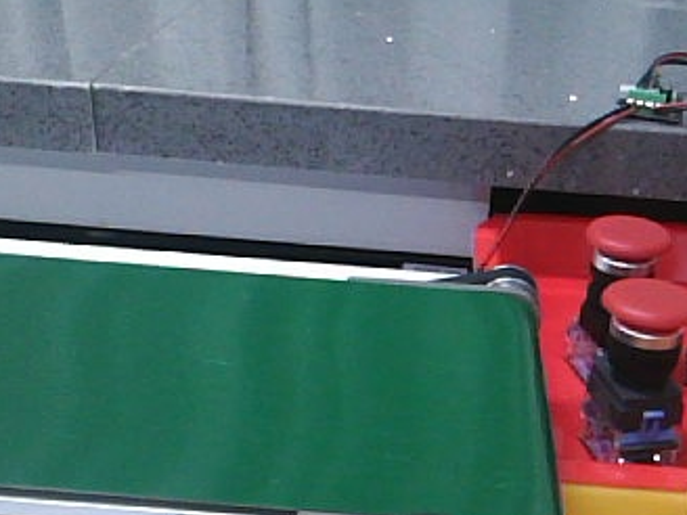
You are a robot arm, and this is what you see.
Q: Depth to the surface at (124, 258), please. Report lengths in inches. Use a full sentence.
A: From the lens, the surface at (124, 258) is about 24 inches away.
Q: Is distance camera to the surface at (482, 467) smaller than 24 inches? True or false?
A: true
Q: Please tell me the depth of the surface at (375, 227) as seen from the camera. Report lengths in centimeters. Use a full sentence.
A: In this image, the depth of the surface at (375, 227) is roughly 60 centimeters.
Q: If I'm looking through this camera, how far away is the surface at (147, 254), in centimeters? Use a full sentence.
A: The surface at (147, 254) has a depth from the camera of 61 centimeters.
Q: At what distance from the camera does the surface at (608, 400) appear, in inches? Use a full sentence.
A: The surface at (608, 400) has a depth from the camera of 16 inches.
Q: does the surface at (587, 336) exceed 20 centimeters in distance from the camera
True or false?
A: true
